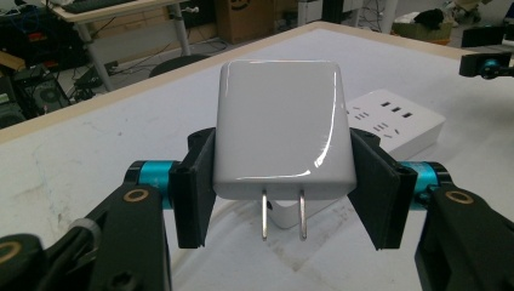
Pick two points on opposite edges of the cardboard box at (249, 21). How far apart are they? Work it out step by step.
Actual span ≈ 60.2 cm
Edges: (217, 21), (273, 21)
Apparent span = 273 − 217 = 56 px
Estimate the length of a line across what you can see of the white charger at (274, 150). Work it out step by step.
Actual span ≈ 5.0 cm
Edges: (215, 150), (350, 150)
Apparent span = 350 − 215 = 135 px
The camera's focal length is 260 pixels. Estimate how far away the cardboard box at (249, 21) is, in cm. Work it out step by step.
Depth = focal length × actual span ÷ apparent span = 260 × 60.2 ÷ 56 = 279.5 cm
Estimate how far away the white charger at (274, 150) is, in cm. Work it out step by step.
Depth = focal length × actual span ÷ apparent span = 260 × 5.0 ÷ 135 = 9.6 cm
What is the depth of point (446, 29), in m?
2.021
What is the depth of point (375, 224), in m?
0.084
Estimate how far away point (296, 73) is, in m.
0.117
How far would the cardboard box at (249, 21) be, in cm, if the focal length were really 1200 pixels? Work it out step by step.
Depth = focal length × actual span ÷ apparent span = 1200 × 60.2 ÷ 56 = 1290.0 cm
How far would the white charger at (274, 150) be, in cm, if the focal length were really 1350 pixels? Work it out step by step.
Depth = focal length × actual span ÷ apparent span = 1350 × 5.0 ÷ 135 = 50.0 cm
